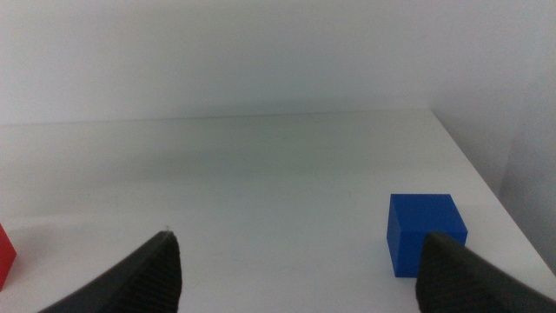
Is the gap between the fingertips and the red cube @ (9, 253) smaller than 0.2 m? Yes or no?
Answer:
no
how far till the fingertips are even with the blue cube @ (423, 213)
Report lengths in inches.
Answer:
8 in forward.
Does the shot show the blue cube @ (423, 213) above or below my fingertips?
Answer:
Above.
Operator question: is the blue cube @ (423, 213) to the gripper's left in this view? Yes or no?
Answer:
no
